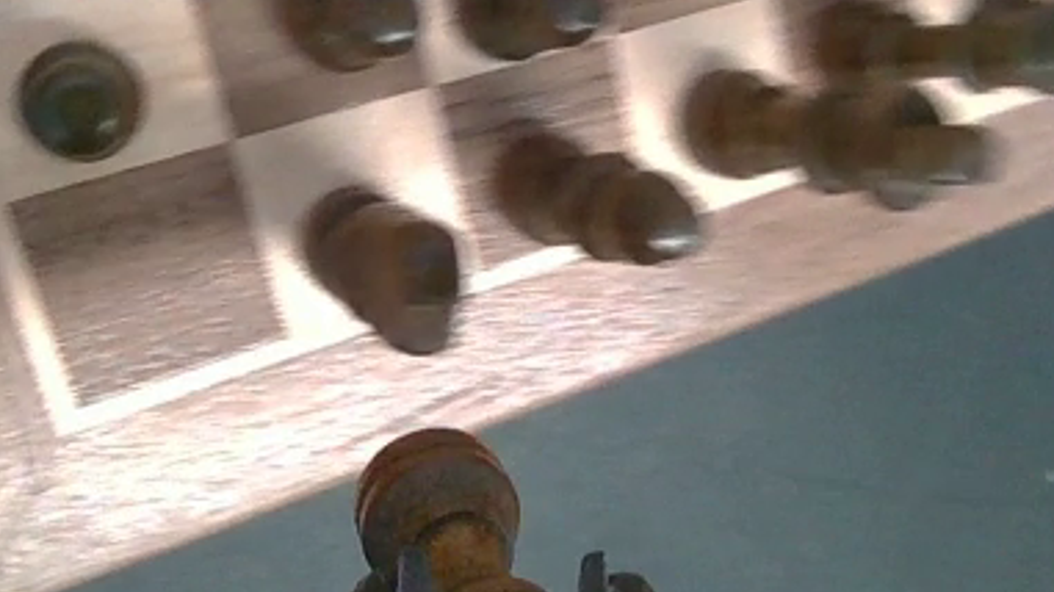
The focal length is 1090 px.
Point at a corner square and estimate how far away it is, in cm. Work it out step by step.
Pixel: (136, 278)
Opposite edges: (45, 305), (249, 235)
Apparent size = sqrt((249 - 45)^2 + (305 - 235)^2) = 216 px
Real size ≈ 2.9 cm
Depth = focal length * real size / apparent size = 1090 * 2.9 / 216 = 14.6 cm
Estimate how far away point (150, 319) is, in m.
0.152
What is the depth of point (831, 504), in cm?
23.7
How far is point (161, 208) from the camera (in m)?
0.149
